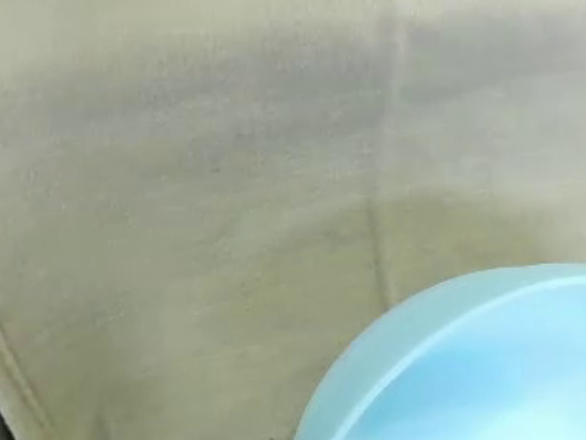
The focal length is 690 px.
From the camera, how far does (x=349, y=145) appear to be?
0.162 meters

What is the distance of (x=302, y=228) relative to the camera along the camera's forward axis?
167mm

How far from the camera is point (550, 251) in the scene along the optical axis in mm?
185

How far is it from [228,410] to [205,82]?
8.5 centimetres

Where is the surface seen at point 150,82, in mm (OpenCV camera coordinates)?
(-30, -30, 143)

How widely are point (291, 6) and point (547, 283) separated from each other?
0.080 metres

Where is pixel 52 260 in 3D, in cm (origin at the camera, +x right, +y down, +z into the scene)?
(-5.4, 0.8, 14.7)

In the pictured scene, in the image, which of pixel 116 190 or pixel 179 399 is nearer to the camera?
pixel 116 190

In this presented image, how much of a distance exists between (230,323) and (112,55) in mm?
71

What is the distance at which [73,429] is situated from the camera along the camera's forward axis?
160 mm

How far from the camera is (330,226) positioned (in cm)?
16.9

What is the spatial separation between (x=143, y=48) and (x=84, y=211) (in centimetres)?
3.8

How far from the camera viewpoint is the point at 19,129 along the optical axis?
0.137 m

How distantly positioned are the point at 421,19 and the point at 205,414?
0.112m

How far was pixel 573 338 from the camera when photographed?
149 millimetres

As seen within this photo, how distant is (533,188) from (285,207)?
69 millimetres

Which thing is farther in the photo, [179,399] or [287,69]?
[179,399]

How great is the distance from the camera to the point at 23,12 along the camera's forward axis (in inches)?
5.75

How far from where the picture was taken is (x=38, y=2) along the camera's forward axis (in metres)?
0.148

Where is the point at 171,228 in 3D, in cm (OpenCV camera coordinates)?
(-2.8, 0.2, 15.7)

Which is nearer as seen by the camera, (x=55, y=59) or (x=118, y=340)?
(x=55, y=59)
